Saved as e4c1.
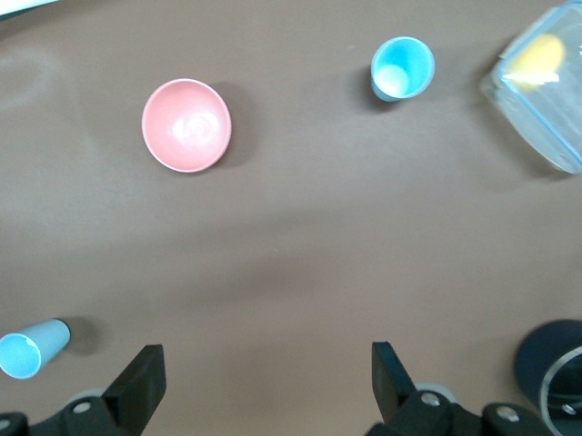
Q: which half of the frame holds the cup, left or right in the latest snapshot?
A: left
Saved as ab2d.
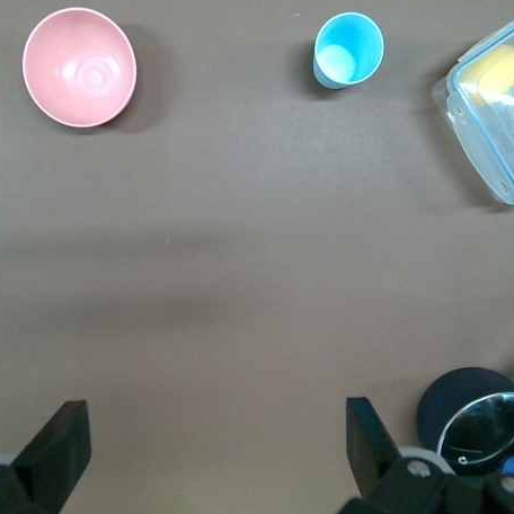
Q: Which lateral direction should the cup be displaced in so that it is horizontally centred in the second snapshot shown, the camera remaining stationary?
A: left
